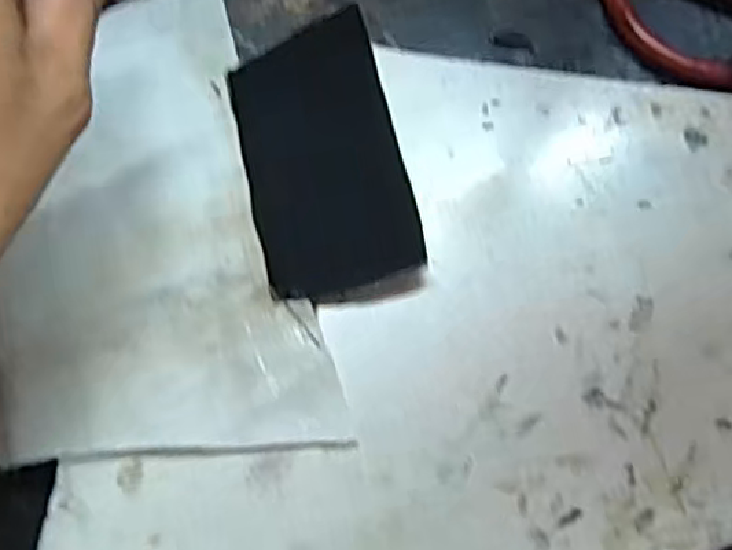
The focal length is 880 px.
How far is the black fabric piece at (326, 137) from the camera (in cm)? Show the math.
Edges: (294, 32), (360, 300)
Physical size ≈ 10.6 cm
Size in pixels = √((360 − 294)² + (300 − 32)²) = 276 px
Depth = focal length × physical size / size in pixels = 880 × 10.6 / 276 = 33.8 cm
